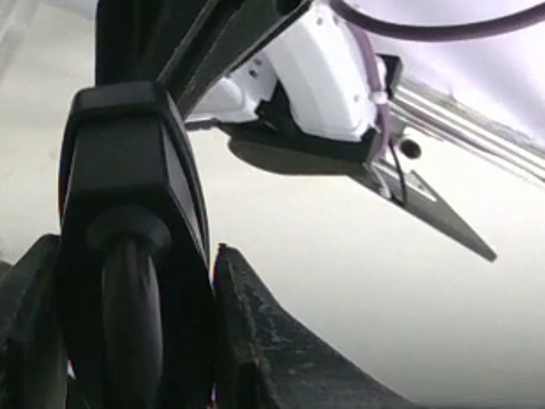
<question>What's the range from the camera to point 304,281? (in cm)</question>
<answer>roughly 204.6 cm</answer>
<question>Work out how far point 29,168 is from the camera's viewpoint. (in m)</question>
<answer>roughly 1.949 m</answer>
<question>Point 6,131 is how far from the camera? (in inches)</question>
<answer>roughly 70.3 in</answer>
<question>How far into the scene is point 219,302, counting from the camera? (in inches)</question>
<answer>roughly 4.6 in</answer>
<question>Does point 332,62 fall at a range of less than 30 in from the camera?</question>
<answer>yep</answer>
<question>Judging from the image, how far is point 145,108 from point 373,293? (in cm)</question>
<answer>roughly 191.6 cm</answer>
